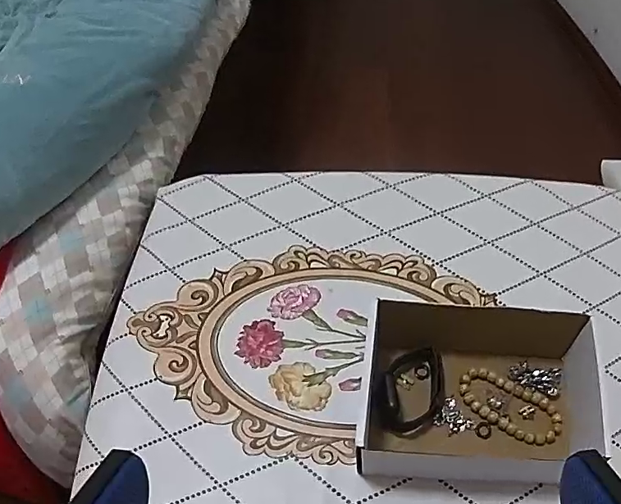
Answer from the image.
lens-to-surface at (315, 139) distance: 52 inches.
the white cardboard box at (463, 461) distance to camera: 12 inches.
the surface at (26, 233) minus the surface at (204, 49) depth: -12 inches.
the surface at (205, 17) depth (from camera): 30 inches.
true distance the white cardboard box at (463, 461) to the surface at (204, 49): 30 inches.
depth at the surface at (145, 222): 24 inches.
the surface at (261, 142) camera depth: 52 inches.
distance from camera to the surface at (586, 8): 58 inches.
